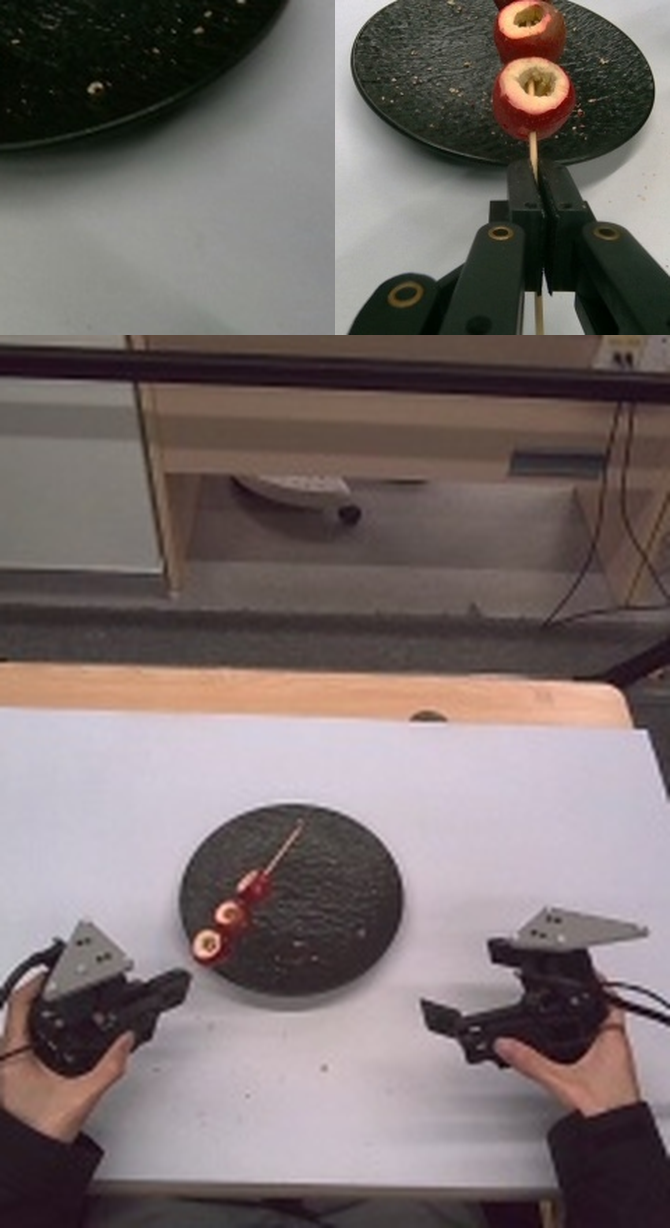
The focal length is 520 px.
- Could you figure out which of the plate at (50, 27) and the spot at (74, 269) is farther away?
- The plate at (50, 27)
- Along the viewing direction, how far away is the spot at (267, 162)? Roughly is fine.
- 182 mm
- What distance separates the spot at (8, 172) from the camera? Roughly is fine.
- 186 mm
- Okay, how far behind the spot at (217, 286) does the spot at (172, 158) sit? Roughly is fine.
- 31 mm
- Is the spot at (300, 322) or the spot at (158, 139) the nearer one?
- The spot at (300, 322)
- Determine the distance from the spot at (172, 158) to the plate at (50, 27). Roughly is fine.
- 86 mm
